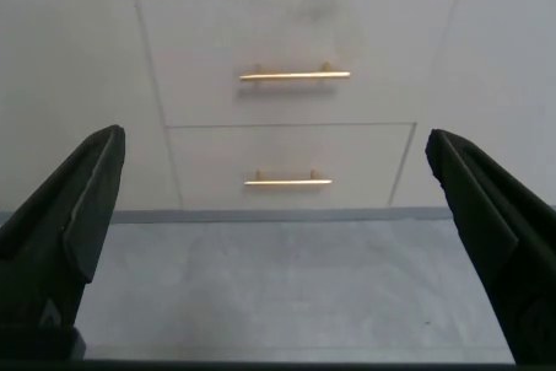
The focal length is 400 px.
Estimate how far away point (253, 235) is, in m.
0.824
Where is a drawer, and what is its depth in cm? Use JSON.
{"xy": [354, 154], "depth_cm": 72.1}
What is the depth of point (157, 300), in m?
0.734
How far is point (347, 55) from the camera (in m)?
0.574
